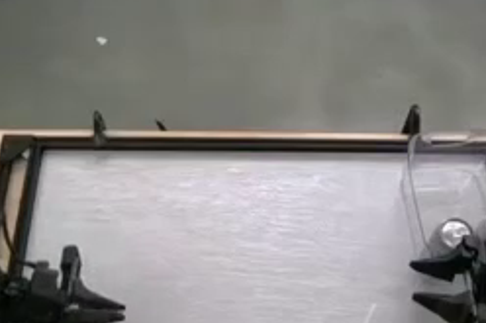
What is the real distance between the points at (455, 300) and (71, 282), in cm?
54.0
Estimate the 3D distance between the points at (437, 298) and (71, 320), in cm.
50.2
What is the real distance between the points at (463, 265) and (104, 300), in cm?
52.4
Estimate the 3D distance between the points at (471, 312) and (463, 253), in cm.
11.3
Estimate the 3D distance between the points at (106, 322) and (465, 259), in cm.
52.6
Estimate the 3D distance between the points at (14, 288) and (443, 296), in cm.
59.5
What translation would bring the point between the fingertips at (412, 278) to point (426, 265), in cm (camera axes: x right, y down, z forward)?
2.6, -1.9, 2.1
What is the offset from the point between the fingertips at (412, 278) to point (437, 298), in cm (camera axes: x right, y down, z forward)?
2.4, 2.4, -4.2
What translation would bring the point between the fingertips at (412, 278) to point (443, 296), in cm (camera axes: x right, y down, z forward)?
3.2, 2.2, -4.1
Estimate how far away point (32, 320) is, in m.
0.865
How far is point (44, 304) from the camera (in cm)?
82.2
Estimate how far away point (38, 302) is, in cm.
81.6
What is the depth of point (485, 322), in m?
0.801
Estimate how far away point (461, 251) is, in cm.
90.3
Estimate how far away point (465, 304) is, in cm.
83.4
